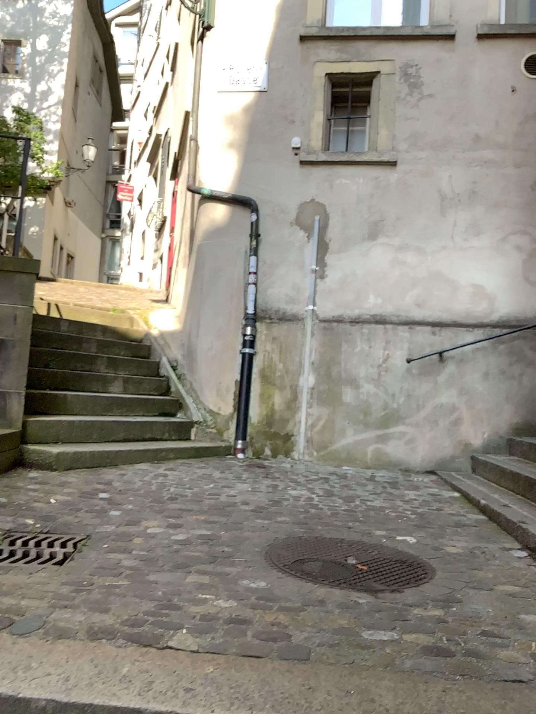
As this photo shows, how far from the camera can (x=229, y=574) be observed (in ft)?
7.32

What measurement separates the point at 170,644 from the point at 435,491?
279 cm

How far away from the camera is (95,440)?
4.40 m

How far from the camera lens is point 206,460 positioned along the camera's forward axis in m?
4.87

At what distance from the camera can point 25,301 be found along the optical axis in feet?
13.7

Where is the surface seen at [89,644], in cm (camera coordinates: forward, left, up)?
(163, 49, -79)

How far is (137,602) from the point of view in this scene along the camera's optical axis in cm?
192

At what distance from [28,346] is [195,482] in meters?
1.59

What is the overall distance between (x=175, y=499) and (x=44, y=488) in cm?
78

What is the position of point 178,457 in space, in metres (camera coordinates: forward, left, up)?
(4.84, 0.74, -0.83)

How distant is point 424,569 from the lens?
2432 mm

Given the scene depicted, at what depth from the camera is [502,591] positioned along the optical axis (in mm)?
2236

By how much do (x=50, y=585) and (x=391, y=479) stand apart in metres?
2.91

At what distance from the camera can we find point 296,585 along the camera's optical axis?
2.16m

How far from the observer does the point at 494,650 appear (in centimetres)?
175

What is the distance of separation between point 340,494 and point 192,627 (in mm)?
2199

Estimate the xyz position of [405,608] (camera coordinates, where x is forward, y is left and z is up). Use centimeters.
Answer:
(202, -46, -86)
